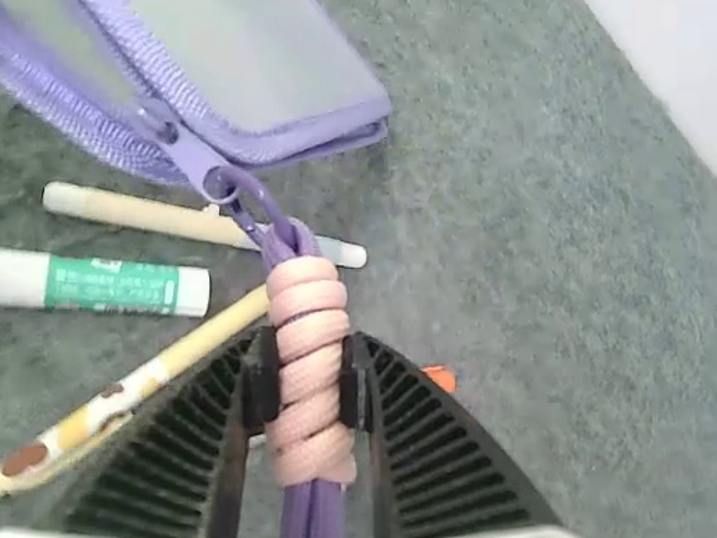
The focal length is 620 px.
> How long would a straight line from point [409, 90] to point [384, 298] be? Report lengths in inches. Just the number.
5.2
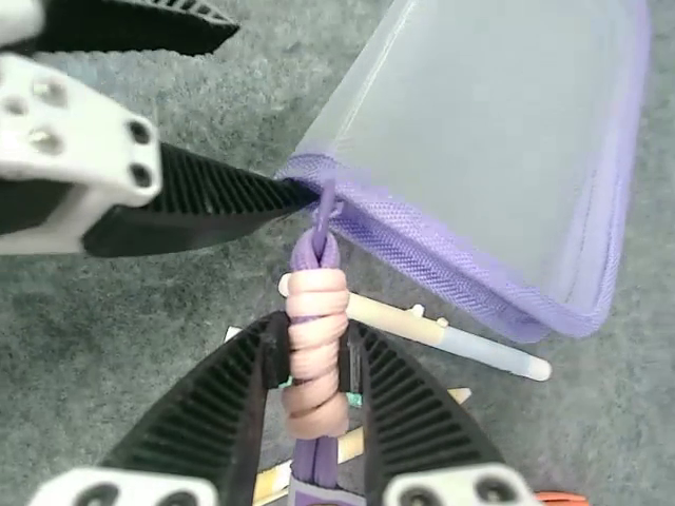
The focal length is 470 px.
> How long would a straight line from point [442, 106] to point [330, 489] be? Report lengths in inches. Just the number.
7.0
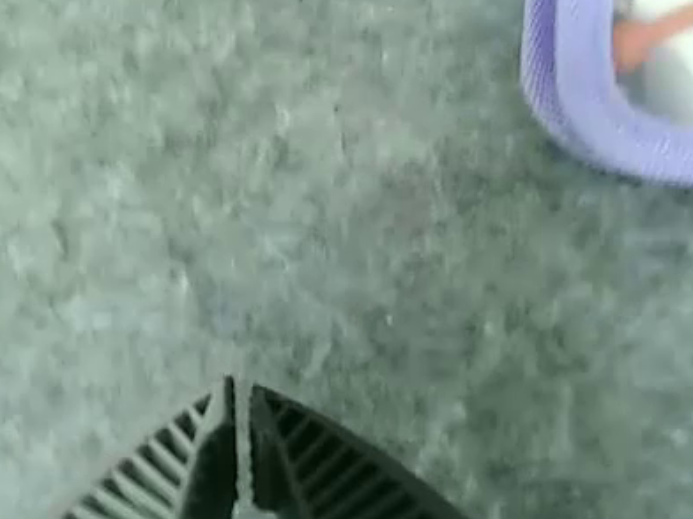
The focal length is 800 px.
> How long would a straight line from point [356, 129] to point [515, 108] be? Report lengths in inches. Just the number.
1.3
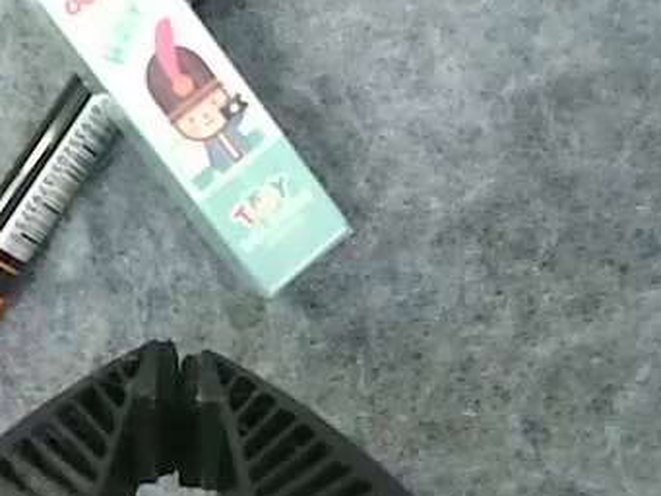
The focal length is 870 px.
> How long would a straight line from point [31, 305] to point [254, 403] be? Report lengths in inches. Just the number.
1.7
